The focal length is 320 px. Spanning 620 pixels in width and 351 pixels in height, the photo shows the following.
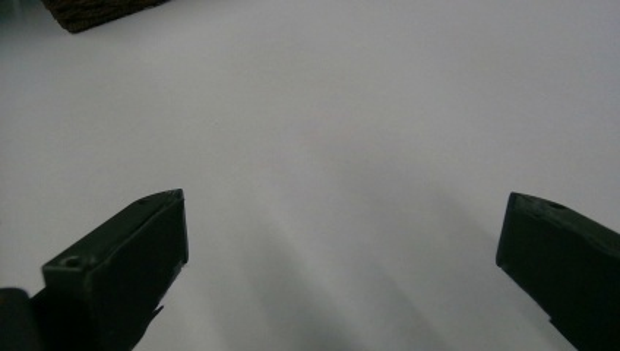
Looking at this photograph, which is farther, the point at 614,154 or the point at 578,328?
the point at 614,154

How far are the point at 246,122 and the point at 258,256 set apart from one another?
0.094m

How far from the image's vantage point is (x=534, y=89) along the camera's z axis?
19.8 centimetres

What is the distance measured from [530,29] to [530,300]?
20.9 centimetres

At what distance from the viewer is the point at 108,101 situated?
235 mm

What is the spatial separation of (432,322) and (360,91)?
0.145 m

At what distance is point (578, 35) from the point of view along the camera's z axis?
227 mm

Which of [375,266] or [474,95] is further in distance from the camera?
[474,95]

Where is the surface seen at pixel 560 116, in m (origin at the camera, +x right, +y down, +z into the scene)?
(0.145, -0.034, 0.182)

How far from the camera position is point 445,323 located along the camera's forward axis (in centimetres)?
12.4

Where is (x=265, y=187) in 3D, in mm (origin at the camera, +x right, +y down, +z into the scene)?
(-24, 7, 173)

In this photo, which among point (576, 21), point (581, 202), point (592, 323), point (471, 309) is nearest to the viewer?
point (592, 323)

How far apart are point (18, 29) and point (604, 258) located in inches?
18.26

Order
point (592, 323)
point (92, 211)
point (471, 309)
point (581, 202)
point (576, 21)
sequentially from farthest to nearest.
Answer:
1. point (576, 21)
2. point (92, 211)
3. point (581, 202)
4. point (471, 309)
5. point (592, 323)

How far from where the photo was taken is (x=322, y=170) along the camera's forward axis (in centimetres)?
17.7

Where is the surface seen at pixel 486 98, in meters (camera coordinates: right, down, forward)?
(0.110, -0.048, 0.197)

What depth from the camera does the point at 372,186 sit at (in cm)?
16.7

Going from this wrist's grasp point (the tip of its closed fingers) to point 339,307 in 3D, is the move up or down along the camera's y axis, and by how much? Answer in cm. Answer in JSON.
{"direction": "down", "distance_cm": 4.9}

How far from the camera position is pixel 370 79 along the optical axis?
0.220m

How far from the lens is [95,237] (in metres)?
0.062

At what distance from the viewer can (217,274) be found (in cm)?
14.6

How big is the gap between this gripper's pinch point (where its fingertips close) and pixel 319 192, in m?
0.056

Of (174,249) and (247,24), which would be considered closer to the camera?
(174,249)

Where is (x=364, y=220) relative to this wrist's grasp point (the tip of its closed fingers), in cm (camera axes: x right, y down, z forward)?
(1.8, 1.5, 4.3)

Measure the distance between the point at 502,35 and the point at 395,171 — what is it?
156mm

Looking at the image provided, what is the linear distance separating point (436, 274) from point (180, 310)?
0.368 feet

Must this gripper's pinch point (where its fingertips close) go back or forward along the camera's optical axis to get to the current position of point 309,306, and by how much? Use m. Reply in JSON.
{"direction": "forward", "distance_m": 0.021}
